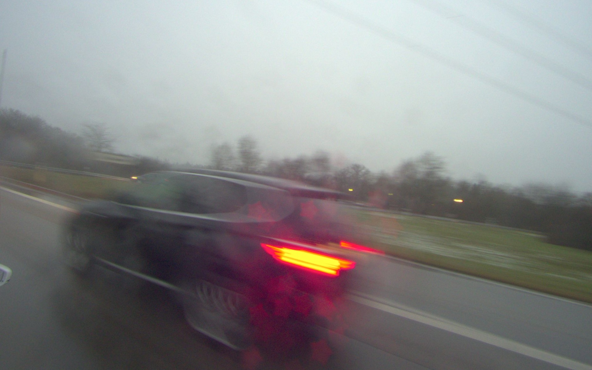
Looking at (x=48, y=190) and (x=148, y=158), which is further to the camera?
(x=148, y=158)

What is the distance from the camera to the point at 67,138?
13038 millimetres

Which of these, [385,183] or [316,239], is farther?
[385,183]

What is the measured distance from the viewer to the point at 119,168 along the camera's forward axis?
47.8 feet

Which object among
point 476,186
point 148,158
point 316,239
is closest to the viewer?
point 316,239

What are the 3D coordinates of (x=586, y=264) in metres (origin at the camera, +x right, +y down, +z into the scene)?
(21.66, 5.11, 22.75)

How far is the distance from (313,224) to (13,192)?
15.9 metres

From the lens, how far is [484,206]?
53.7m

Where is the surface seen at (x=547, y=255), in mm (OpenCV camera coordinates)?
(19795, 4730, 24073)

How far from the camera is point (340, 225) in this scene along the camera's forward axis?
241 centimetres

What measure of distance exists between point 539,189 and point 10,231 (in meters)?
61.4

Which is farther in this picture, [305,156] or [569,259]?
[305,156]

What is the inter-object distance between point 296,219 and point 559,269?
2772cm

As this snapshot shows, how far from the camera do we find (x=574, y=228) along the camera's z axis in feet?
111

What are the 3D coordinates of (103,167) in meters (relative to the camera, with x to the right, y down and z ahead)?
(-8.96, -1.16, 14.02)

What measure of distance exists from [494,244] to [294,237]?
29.1 m

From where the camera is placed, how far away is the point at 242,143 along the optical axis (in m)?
53.8

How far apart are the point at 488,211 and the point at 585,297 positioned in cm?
5758

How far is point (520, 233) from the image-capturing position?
3909 centimetres

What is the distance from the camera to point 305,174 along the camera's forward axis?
5988cm

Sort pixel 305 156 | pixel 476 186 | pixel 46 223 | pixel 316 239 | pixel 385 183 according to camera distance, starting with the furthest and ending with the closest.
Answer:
1. pixel 305 156
2. pixel 385 183
3. pixel 476 186
4. pixel 46 223
5. pixel 316 239

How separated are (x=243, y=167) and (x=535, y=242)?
136 feet

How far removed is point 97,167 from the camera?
13.9m
